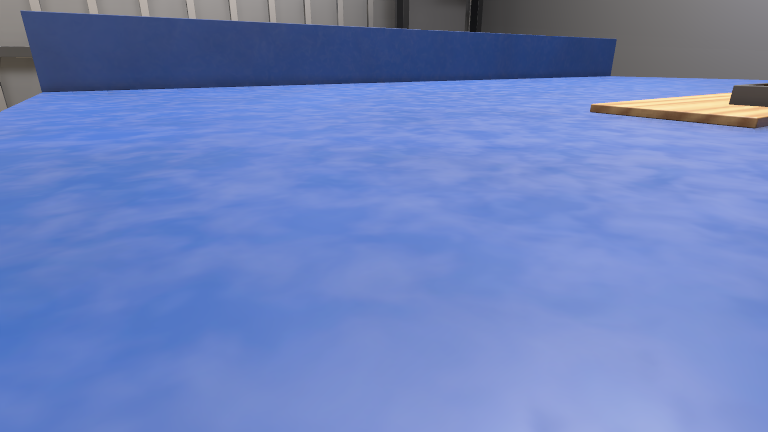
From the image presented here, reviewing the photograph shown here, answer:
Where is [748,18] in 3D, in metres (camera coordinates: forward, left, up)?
(2.605, -2.252, 1.220)

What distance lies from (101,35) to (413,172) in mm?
1404

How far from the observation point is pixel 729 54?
106.94 inches

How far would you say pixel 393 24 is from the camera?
3.948 meters

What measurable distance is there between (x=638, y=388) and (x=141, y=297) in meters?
0.159

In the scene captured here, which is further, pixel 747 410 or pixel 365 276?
pixel 365 276

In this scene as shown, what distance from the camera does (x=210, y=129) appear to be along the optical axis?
0.539m

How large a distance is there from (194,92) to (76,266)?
120.5 centimetres

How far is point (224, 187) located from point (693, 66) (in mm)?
3577

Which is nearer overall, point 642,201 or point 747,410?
point 747,410

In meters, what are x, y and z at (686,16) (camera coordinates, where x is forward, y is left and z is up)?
(2.876, -2.063, 1.361)

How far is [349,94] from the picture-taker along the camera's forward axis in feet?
3.754

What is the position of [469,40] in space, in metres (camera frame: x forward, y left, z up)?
(2.023, -0.410, 0.842)

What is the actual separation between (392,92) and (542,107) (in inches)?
20.68

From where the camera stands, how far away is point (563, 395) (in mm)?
107

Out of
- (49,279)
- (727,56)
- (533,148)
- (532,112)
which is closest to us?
(49,279)

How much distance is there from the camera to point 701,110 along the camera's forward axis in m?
0.613

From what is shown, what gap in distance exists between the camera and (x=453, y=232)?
209 millimetres

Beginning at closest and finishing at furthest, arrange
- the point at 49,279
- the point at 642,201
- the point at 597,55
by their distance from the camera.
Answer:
the point at 49,279 < the point at 642,201 < the point at 597,55

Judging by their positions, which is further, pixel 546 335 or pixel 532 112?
pixel 532 112

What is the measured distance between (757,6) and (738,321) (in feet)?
11.464

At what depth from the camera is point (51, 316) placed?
5.52 inches

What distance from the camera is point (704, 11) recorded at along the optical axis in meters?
2.787
